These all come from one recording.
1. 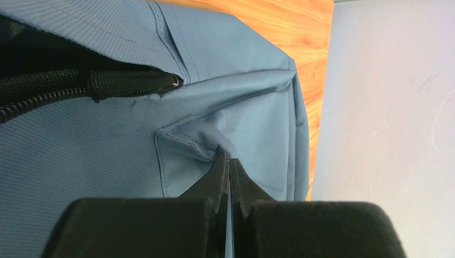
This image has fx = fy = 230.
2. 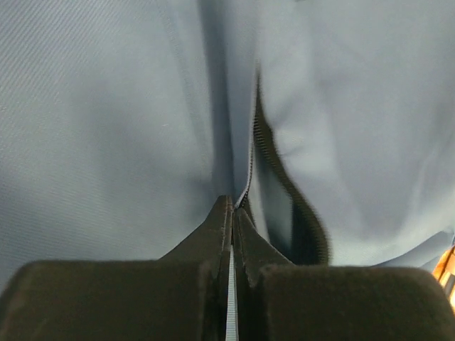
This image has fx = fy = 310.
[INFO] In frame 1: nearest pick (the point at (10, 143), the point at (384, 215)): The point at (384, 215)
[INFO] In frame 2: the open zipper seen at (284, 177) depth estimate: 160 mm
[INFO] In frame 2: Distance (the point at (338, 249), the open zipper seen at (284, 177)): 63 mm
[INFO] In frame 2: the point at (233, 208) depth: 139 mm
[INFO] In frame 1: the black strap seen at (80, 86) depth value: 114 mm
